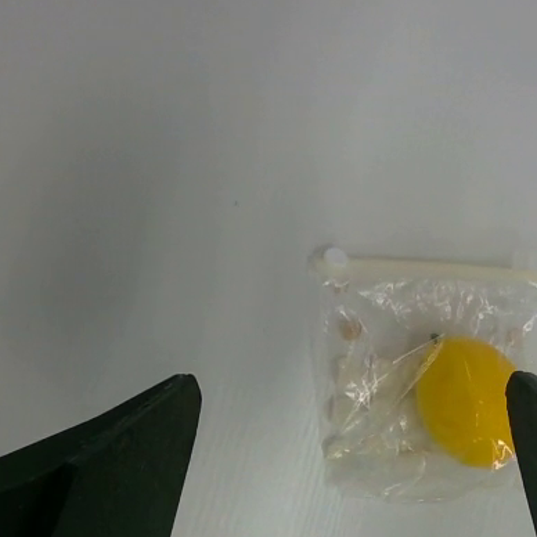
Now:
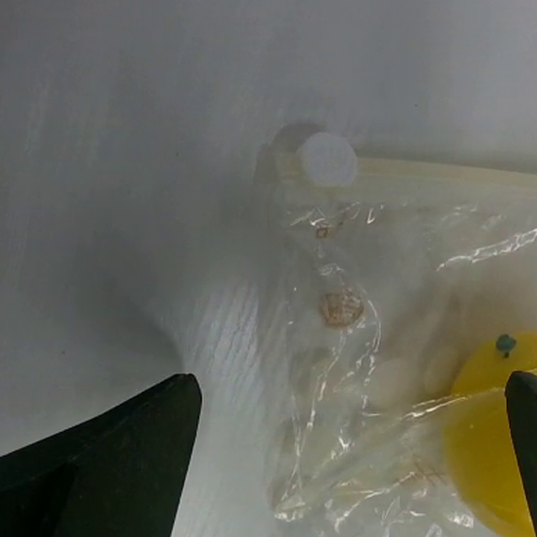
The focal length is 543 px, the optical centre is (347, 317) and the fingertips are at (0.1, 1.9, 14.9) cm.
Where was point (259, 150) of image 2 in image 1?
[306, 259]
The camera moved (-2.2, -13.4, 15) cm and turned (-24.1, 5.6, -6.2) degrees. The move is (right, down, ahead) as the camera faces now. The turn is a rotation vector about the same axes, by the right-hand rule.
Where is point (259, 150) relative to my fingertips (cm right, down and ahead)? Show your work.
Match in image 1: (306, 259)
Lens distortion: small
With the camera's turn undone = (306, 259) rotated by (24.1, -5.6, 6.2) degrees = (262, -10)
Disparity in y = -10 - 150 = -160 px
Pixels from centre = -10 - 317 = -327 px
Depth = (focal length · move down - pixels from centre · move ahead) / disparity = (543 · (-13.4) - (-327) · 15) / (-160) = (-7276.2 - (-4905)) / (-160) = -2371.2 / (-160) = 14.8 cm
Right of the camera = (x - centre x) · depth / focal length = (259 - 347) · 14.8 / 543 = -2.4 cm
Down from the camera = (y - centre y) · depth / focal length = (150 - 317) · 14.8 / 543 = -4.6 cm
From the fingertips = (right, down, depth) - fingertips = (-2.4, -4.6, 14.8) - (0.1, 1.9, 14.9) = (-2.5, -6.5, -0.1) cm
Between the fingers? no
